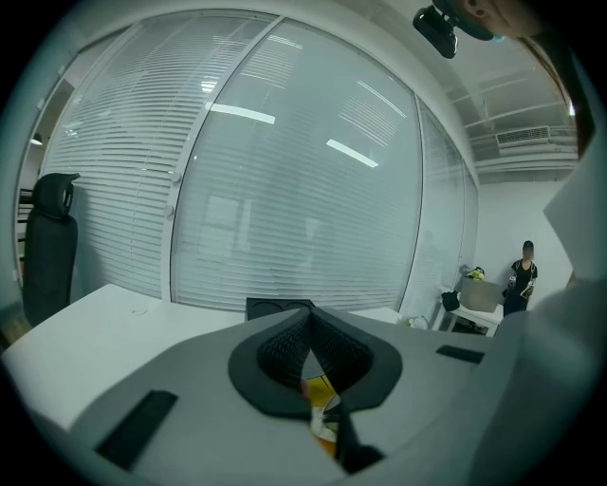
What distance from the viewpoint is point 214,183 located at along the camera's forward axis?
0.360m

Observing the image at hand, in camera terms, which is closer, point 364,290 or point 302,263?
point 302,263

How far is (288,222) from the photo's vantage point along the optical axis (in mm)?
444

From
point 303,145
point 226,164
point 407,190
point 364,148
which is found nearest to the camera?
point 226,164

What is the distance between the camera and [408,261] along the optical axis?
26.19 inches

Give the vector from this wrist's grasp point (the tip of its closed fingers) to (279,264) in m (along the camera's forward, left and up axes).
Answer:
(0.338, 0.089, -0.021)

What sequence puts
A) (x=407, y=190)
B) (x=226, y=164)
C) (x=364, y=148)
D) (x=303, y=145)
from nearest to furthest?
(x=226, y=164) → (x=303, y=145) → (x=364, y=148) → (x=407, y=190)

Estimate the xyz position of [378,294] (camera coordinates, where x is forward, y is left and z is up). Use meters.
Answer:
(0.615, -0.353, -0.256)

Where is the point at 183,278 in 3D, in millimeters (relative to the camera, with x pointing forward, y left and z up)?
(352, 369, -114)

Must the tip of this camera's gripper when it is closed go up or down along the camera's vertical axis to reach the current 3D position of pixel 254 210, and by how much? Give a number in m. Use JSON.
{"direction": "up", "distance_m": 0.145}

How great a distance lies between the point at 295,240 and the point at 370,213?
32.8cm

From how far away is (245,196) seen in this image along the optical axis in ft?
1.291

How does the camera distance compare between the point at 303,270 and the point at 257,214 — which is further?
the point at 303,270

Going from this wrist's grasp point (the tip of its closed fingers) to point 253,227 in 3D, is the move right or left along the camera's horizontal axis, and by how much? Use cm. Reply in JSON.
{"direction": "left", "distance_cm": 16.0}

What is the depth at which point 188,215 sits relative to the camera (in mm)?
344

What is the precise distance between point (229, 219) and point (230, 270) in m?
0.151

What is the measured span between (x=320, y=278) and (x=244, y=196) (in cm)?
37.0

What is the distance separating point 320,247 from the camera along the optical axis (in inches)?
19.22

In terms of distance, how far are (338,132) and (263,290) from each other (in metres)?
0.634

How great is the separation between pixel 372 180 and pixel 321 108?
13.86 inches

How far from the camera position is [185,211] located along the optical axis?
33.9cm

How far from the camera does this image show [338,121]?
1.503ft

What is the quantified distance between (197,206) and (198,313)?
0.312 meters

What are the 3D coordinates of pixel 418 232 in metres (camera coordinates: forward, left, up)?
(0.668, -0.628, 0.050)

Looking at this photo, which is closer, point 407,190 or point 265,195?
point 265,195

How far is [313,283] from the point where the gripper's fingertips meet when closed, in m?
0.397

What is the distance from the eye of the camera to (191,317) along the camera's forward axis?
0.997ft
